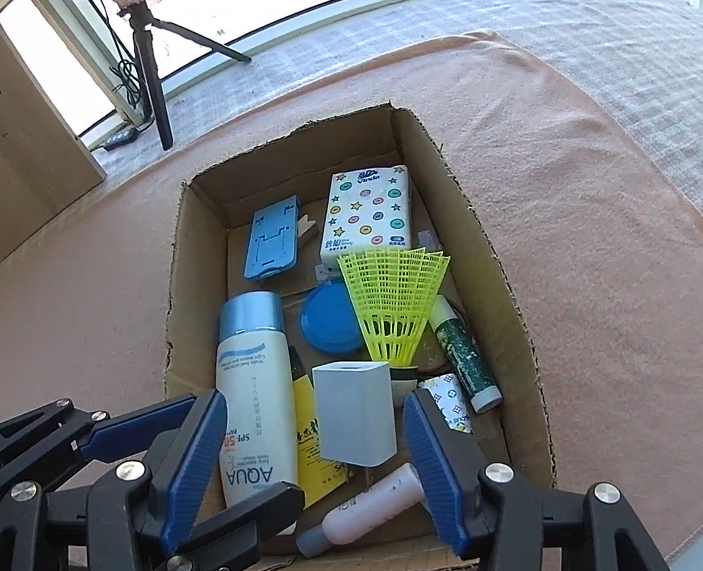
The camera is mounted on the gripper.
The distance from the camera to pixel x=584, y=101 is 287 mm.
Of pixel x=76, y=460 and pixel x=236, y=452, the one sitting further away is pixel x=236, y=452.
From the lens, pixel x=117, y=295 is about 312 mm away.
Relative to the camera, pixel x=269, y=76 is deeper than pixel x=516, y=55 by 101 mm.
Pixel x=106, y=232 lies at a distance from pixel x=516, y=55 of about 501 mm.
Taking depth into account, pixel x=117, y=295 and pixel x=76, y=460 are 234 mm apart.
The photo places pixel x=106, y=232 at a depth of 369 mm.
